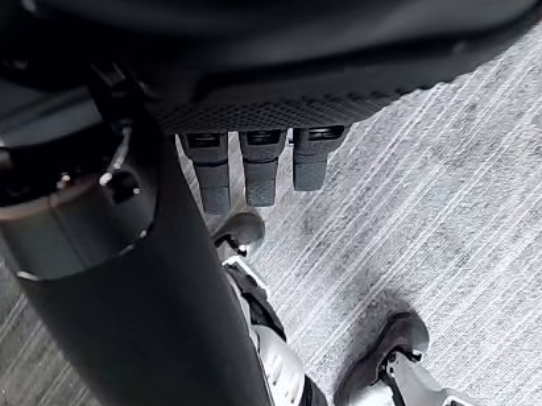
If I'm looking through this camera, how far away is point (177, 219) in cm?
7.3 centimeters
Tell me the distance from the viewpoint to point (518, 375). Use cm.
65.4 centimeters
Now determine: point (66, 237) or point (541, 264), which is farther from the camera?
Point (541, 264)
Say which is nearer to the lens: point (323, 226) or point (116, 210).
Point (116, 210)
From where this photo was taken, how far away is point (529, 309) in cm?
64.3 centimeters
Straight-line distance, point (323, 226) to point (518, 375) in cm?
38.5 centimeters
